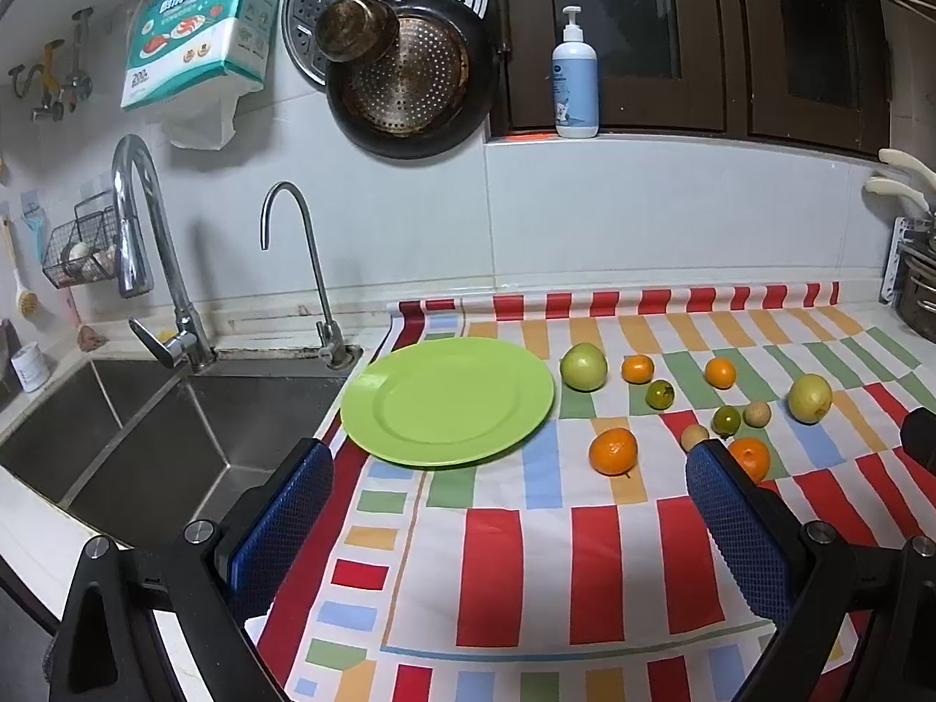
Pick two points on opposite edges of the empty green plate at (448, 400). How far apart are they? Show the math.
True span ≈ 21.9 cm
Edge pixels: (340, 418), (555, 385)
Span in the image = √((555 − 340)² + (418 − 385)²) = 218 px
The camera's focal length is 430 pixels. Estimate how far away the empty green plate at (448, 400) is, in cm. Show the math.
Depth = focal length × true span ÷ span in the image = 430 × 21.9 ÷ 218 = 43.2 cm
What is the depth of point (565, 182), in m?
0.547
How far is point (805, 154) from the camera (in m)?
0.511
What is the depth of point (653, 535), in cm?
27.1
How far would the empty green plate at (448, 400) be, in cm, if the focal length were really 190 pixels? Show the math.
Depth = focal length × true span ÷ span in the image = 190 × 21.9 ÷ 218 = 19.1 cm
